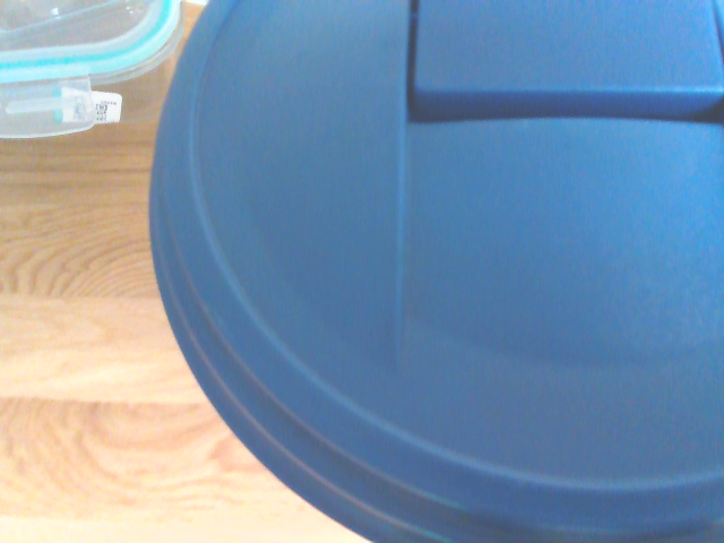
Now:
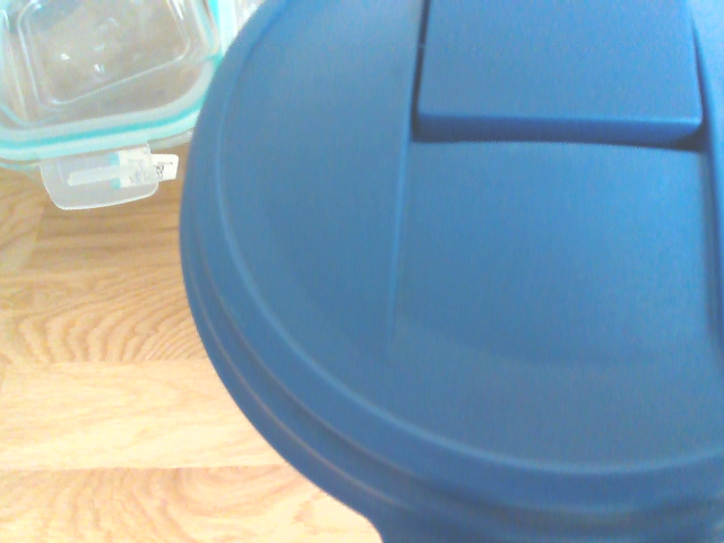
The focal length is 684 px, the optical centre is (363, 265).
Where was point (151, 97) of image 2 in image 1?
[95, 32]
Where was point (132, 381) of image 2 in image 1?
[59, 316]
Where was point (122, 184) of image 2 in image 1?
[59, 116]
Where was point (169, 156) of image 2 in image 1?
[111, 95]
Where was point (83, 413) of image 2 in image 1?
[5, 343]
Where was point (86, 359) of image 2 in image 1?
[14, 291]
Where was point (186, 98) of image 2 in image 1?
[130, 35]
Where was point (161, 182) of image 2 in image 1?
[102, 124]
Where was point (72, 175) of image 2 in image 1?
[12, 104]
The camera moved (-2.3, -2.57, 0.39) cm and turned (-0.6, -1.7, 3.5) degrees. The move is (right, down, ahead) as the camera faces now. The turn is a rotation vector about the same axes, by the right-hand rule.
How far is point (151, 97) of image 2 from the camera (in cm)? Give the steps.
In image 1: (95, 32)
Lens distortion: small
Corrected for the turn = (95, 32) rotated by (0.6, 1.7, -3.5) degrees = (103, 43)
Disparity in y = 43 − 97 = -54 px
Pixels from centre = 43 − 265 = -222 px
Depth = (focal length × move down − pixels from centre × move ahead) ÷ disparity = (684 × (-2.57) − (-222) × 0.39) ÷ (-54) = (-1757.88 − (-86.58)) ÷ (-54) = -1671.3 ÷ (-54) = 30.9 cm
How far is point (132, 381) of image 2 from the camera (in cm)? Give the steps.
In image 1: (59, 316)
Lens distortion: small
Corrected for the turn = (59, 316) rotated by (0.6, 1.7, -3.5) degrees = (87, 326)
Disparity in y = 326 − 381 = -55 px
Pixels from centre = 326 − 265 = 61 px
Depth = (focal length × move down − pixels from centre × move ahead) ÷ disparity = (684 × (-2.57) − 61 × 0.39) ÷ (-55) = (-1757.88 − 23.79) ÷ (-55) = -1781.67 ÷ (-55) = 32.4 cm
